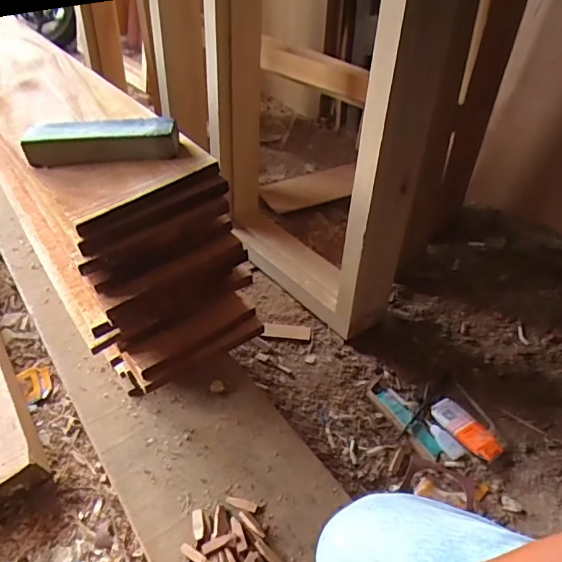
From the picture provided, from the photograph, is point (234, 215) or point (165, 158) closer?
point (165, 158)

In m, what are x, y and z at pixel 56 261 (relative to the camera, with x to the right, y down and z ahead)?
(-0.319, -0.028, 0.688)

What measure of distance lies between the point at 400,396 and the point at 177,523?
43.4 centimetres

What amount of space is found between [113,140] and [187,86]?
577 mm

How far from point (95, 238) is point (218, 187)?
16.3cm

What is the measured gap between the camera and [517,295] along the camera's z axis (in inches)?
41.59

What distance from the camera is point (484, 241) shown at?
117.9 centimetres

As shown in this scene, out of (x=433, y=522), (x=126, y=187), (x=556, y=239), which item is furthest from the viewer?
(x=556, y=239)

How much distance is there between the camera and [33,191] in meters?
0.652

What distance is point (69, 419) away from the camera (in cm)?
83.7

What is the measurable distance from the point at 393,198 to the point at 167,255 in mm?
427

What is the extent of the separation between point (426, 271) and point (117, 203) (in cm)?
74.3

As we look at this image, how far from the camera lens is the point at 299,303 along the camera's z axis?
3.391 ft

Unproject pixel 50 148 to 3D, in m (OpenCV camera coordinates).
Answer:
(-0.294, -0.169, 0.616)

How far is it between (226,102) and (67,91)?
316 millimetres

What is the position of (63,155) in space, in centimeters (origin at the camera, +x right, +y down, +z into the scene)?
(-28.0, -16.2, 62.3)

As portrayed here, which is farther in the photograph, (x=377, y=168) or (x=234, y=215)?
(x=234, y=215)

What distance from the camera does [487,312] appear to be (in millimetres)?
1024

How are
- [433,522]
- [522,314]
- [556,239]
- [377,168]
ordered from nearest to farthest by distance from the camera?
[433,522], [377,168], [522,314], [556,239]

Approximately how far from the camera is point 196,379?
845mm

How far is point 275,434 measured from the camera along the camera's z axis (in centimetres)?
78.6

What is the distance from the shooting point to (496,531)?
0.406 metres
